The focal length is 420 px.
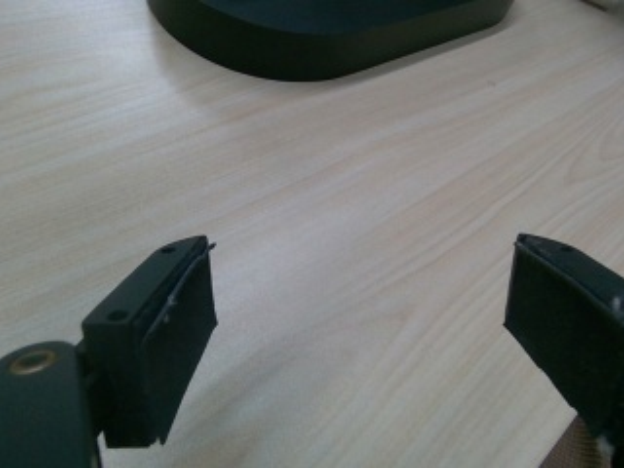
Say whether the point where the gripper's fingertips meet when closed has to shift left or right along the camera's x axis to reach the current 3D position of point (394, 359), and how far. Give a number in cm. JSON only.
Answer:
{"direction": "right", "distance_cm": 1.9}

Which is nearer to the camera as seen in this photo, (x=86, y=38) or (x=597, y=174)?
(x=86, y=38)

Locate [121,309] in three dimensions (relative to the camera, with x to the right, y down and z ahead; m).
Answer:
(-0.031, 0.012, 0.069)

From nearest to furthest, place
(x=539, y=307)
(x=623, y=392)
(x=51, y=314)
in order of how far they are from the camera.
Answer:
1. (x=623, y=392)
2. (x=539, y=307)
3. (x=51, y=314)

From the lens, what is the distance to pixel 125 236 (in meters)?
0.162

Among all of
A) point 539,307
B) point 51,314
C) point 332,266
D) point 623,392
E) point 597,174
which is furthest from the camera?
point 597,174

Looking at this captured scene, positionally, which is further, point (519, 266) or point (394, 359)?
point (394, 359)

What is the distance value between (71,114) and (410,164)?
6.27 inches

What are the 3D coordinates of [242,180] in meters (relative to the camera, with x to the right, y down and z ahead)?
(-0.030, -0.024, 0.187)

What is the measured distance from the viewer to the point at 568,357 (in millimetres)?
78

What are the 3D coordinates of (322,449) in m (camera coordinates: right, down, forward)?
(0.004, 0.070, 0.137)

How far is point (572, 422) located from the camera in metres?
0.161

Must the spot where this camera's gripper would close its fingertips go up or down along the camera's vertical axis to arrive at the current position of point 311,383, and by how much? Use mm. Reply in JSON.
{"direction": "down", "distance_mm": 45}

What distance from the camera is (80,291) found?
0.147 meters

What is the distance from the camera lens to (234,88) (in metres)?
0.217

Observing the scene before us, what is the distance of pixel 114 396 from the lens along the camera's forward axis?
0.068 metres

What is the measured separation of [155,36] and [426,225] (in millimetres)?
171

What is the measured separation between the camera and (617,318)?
0.217ft

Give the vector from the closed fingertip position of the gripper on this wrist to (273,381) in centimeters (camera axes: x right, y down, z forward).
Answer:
(-2.5, 4.3, 3.2)

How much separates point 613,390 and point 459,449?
0.094 meters

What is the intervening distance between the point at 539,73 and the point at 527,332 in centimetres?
26.7

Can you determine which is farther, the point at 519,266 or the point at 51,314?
the point at 51,314

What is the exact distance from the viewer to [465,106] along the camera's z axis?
0.827ft

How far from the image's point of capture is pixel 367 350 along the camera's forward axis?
0.520 ft

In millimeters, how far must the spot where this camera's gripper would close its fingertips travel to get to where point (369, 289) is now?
62

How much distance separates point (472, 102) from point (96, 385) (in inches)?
10.02

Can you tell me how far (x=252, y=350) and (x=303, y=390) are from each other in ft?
0.074
